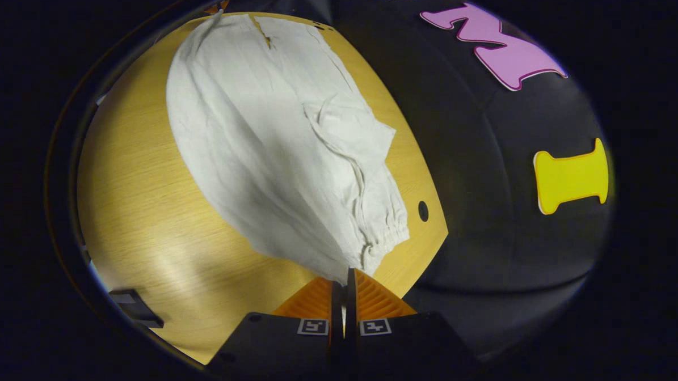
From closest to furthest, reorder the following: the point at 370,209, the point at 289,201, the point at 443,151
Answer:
1. the point at 289,201
2. the point at 370,209
3. the point at 443,151

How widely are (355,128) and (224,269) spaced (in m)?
0.279

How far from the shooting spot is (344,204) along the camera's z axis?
9.18 inches

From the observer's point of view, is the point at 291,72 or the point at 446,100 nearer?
the point at 291,72

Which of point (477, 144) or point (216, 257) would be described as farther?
point (477, 144)

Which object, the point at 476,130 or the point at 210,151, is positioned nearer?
the point at 210,151

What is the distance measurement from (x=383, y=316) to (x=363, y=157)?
243 millimetres

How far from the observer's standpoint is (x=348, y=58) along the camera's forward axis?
387 millimetres

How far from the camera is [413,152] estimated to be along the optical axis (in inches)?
16.83

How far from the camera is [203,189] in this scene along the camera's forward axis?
134mm

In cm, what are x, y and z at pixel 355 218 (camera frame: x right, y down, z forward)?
(2.2, 4.2, 23.6)

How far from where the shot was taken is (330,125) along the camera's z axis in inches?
9.86

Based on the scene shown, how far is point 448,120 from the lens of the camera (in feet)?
1.145

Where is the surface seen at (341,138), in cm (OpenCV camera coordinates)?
(0.3, -8.8, 25.8)

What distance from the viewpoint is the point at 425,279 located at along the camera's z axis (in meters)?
0.481

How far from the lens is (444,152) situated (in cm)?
40.1

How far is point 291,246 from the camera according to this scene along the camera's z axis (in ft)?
0.553

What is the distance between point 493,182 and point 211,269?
1.748 ft

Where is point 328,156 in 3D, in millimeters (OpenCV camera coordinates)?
(-14, -52, 237)

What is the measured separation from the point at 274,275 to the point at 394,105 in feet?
1.692

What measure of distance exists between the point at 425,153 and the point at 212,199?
1.627 feet

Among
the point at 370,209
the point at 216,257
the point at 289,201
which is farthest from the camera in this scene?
the point at 370,209

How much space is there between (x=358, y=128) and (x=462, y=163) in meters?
0.289
